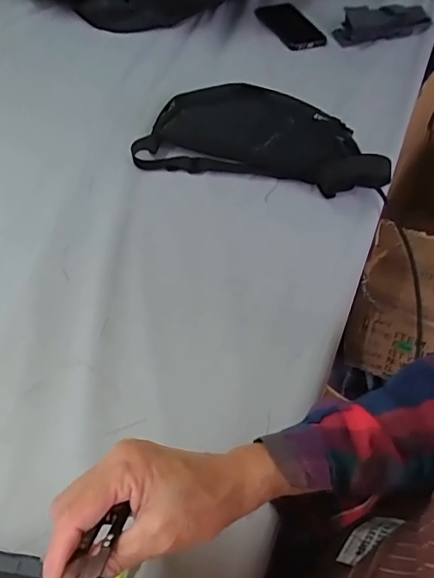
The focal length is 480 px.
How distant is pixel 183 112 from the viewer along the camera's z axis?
0.64m

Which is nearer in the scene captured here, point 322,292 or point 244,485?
point 244,485

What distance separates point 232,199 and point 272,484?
0.42 meters

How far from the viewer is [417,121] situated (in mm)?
1042

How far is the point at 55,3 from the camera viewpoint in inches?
34.61

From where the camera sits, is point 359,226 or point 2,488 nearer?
point 2,488

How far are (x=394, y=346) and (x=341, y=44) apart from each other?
0.56m

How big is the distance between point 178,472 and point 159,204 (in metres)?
0.42

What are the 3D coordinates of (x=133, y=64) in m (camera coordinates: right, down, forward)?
(-0.165, -0.443, 0.951)

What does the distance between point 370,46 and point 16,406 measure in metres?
0.86

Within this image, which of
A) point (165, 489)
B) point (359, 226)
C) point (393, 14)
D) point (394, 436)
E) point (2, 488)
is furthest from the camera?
point (393, 14)

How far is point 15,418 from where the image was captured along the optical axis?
17.57 inches

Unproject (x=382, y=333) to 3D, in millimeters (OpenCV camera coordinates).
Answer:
(305, 81, 887)

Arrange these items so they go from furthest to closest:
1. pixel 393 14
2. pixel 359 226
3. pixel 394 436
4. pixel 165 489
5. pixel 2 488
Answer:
pixel 393 14
pixel 359 226
pixel 2 488
pixel 394 436
pixel 165 489

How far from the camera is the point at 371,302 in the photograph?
0.85 m

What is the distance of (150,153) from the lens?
646 mm

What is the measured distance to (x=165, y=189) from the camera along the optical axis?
63.6cm

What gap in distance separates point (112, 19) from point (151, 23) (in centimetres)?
6.9

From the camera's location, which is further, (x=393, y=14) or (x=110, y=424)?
(x=393, y=14)

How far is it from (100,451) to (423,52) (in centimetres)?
103.1

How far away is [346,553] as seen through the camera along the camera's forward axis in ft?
1.29

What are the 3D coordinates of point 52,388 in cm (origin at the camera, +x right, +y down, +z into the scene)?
(-15.6, 9.4, 45.5)

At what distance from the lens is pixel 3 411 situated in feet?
1.47
